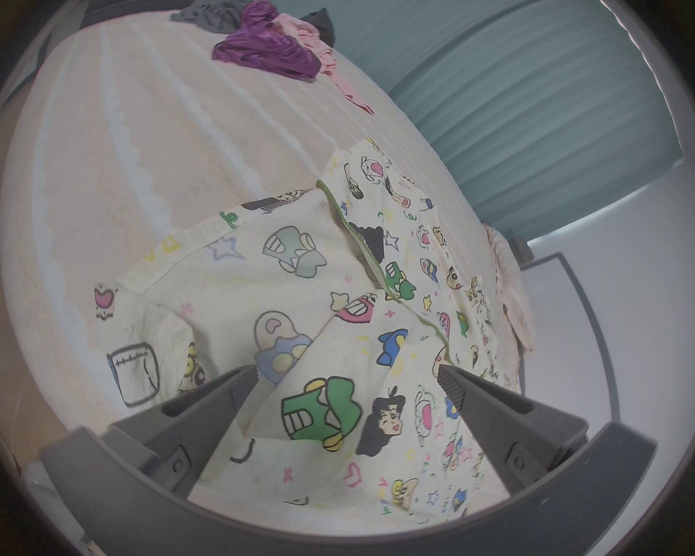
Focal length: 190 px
Please determine how far apart the surface at (503, 270) and the surface at (357, 191) are. I need it in centimeters.
Answer:
89.8 cm
From the camera's point of view, how much farther is the surface at (484, 341) than the surface at (358, 202)? I need it in centimeters.
Answer:
15.6 cm
how far away is the surface at (312, 120) from the camera in this shot
I need it in centimeters.
Answer:
22.4 cm
In this picture, how far from the camera is the surface at (503, 270)? I need it in centimeters.
Answer:
74.0 cm
The surface at (522, 264) or the surface at (357, 191): which one is nearer the camera?
Answer:
the surface at (357, 191)
what depth is the surface at (400, 327) at
I need it in centimeters.
Answer:
15.0 cm
